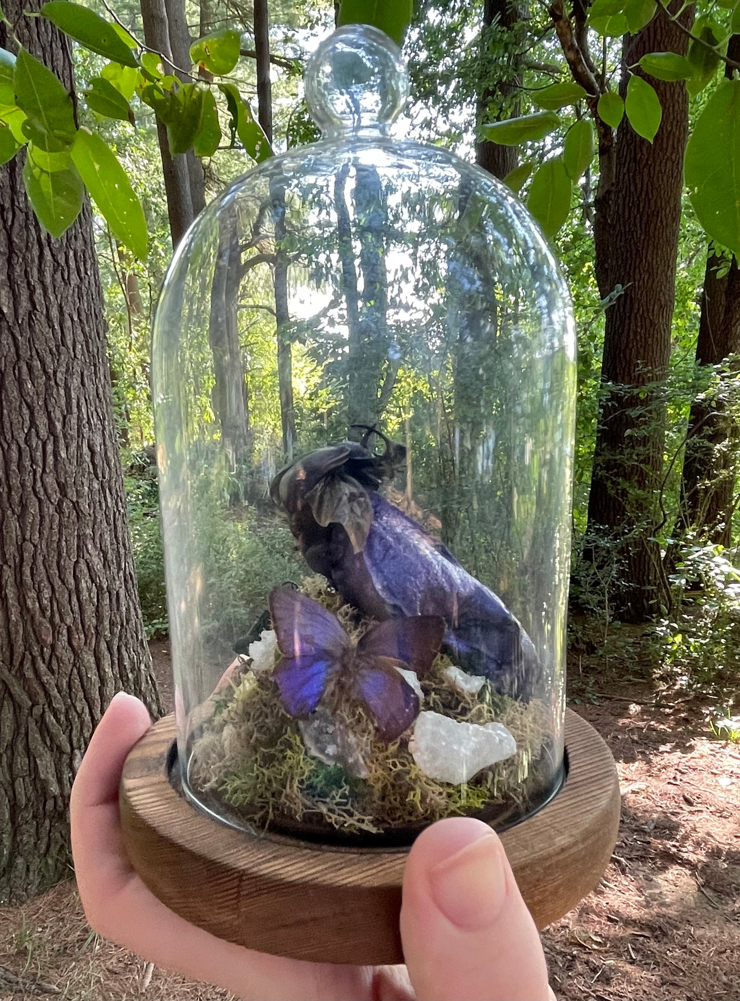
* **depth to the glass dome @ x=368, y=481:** 9.6 inches
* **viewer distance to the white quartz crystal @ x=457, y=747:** 8.2 inches
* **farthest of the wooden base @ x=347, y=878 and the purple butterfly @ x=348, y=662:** the purple butterfly
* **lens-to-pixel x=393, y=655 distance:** 8.5 inches
